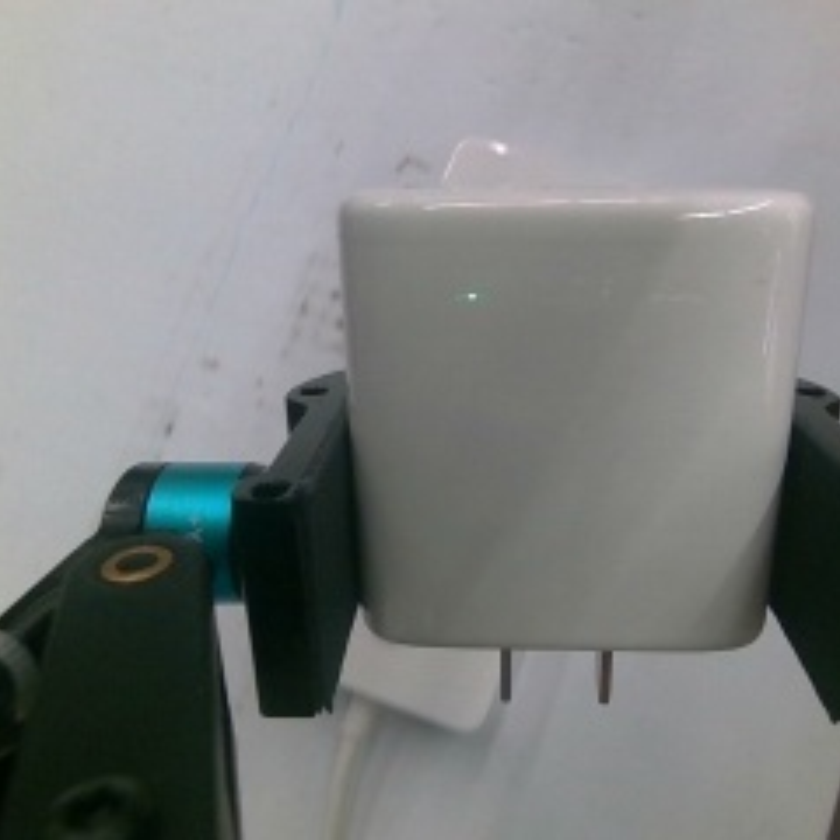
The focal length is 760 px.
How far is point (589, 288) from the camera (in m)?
0.08
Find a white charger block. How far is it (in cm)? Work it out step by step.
Location: (575, 320)
Edges: (571, 649), (576, 194)
Size in the image = √((576 − 571)² + (649 − 194)²) = 455 px
Actual size ≈ 5.2 cm
Distance = focal length × actual size / size in the image = 760 × 5.2 / 455 = 8.7 cm
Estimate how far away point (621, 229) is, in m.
0.08
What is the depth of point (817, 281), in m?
0.32
